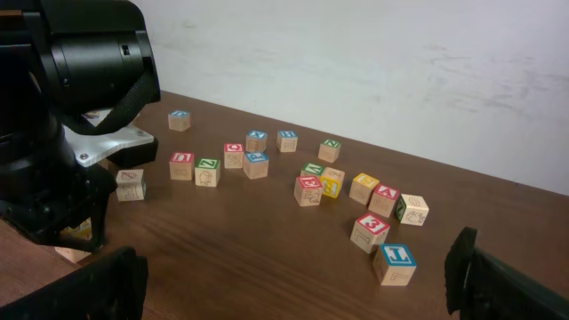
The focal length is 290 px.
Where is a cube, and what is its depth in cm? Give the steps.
Pixel: (394, 261)
Edge pixels: (372, 265), (415, 265)
Size in the image = 415 − 372 = 43 px
Physical size ≈ 4.4 cm
Depth = focal length × physical size ÷ size in the image = 290 × 4.4 ÷ 43 = 29.7 cm
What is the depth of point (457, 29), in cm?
47.7
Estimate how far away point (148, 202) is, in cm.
37.5
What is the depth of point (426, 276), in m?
0.317
